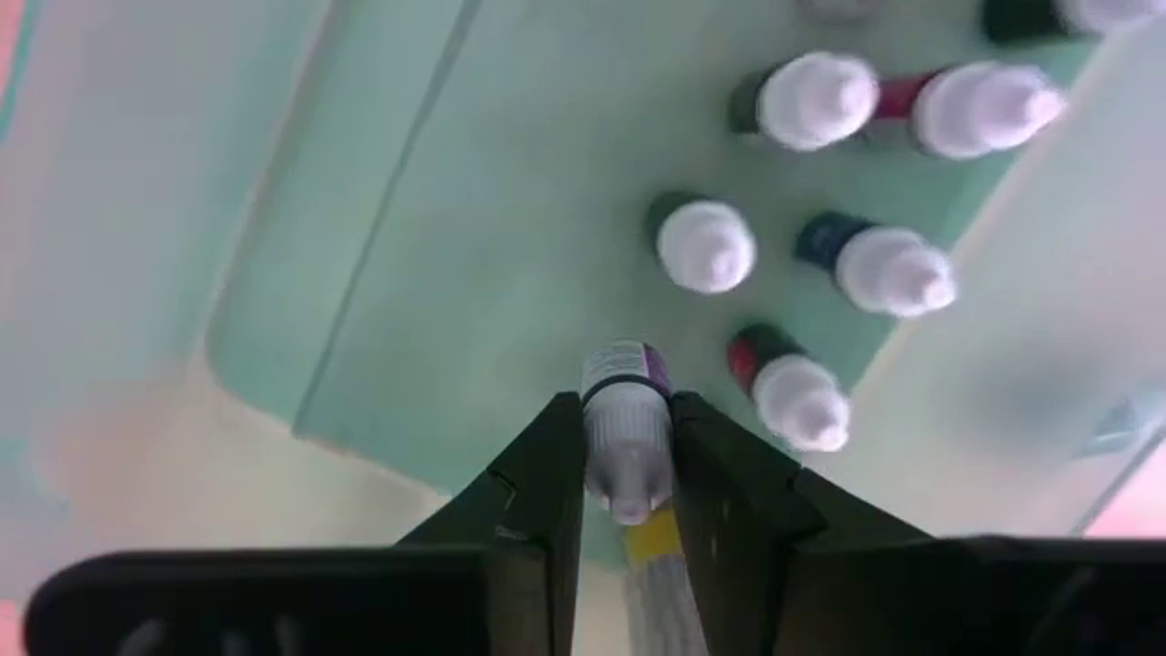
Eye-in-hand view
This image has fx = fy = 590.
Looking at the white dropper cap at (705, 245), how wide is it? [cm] 1.8
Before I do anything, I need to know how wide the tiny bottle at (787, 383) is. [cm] 1.8
